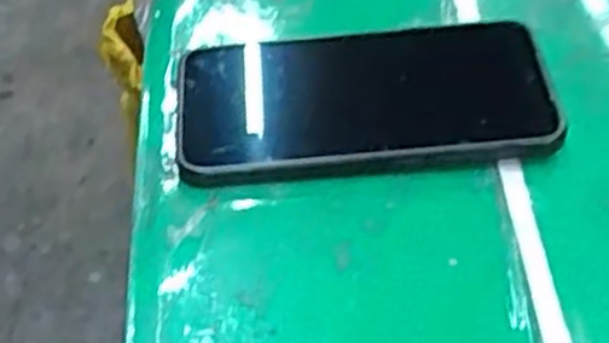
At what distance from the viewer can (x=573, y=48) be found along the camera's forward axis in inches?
17.16

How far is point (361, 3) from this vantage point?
44.9cm

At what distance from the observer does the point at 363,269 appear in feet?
1.142

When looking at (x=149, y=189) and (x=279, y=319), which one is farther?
(x=149, y=189)

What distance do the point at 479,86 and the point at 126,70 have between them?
1.632ft

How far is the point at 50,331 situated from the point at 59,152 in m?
0.304

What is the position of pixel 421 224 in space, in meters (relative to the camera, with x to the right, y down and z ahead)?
(0.046, 0.021, 0.357)

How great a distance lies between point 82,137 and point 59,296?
11.25 inches

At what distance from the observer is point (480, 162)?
37.5cm

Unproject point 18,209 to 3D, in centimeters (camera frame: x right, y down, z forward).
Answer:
(-39.6, 5.3, 124.3)

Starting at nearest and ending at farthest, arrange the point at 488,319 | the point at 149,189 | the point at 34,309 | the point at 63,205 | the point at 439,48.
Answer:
the point at 488,319, the point at 149,189, the point at 439,48, the point at 34,309, the point at 63,205

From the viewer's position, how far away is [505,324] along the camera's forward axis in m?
0.328

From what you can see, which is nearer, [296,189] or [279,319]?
[279,319]

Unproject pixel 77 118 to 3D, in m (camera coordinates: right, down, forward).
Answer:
(-0.341, -0.079, 1.354)

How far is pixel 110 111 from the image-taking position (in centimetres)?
135.6

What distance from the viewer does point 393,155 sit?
371mm

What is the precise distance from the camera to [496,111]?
1.263 feet

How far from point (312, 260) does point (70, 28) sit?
122.2cm

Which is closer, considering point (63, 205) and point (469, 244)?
point (469, 244)

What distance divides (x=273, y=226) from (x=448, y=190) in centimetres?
7.4

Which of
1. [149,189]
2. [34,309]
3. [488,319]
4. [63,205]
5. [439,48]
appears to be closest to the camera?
[488,319]

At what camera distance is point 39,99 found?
139.4cm

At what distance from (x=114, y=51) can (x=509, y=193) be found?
535 millimetres
